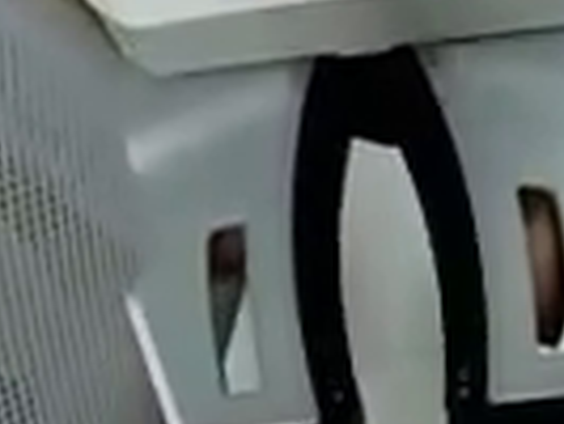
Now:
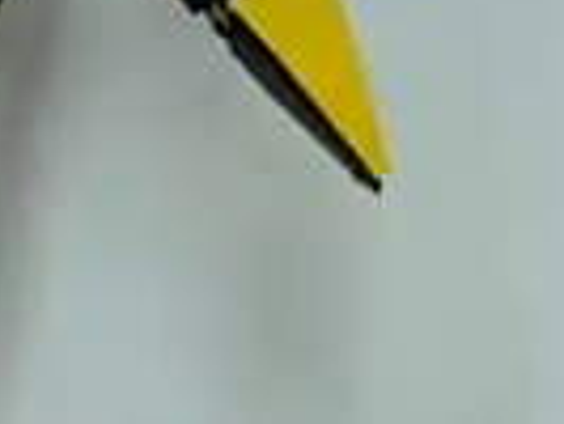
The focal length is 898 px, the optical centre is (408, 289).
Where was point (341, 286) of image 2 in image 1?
out of view
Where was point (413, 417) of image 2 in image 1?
out of view
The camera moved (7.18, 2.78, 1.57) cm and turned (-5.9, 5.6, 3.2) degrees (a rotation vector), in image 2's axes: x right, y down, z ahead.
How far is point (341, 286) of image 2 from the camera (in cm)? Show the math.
Match in image 1: out of view, so can't triangulate
Depth by eye ≈ 27.3 cm
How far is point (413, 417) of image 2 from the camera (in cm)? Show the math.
Match in image 1: out of view, so can't triangulate
Depth by eye ≈ 26.1 cm
